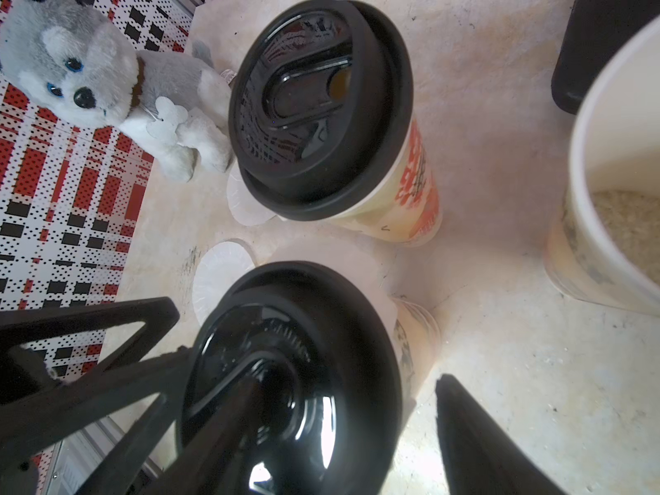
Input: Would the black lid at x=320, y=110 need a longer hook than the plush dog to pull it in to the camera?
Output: no
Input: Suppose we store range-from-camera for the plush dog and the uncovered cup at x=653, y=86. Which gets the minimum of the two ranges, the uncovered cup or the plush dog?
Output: the uncovered cup
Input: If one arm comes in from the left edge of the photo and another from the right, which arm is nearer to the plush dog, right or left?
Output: left
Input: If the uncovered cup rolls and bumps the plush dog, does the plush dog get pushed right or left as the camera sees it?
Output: left
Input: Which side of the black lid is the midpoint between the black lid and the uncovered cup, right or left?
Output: right
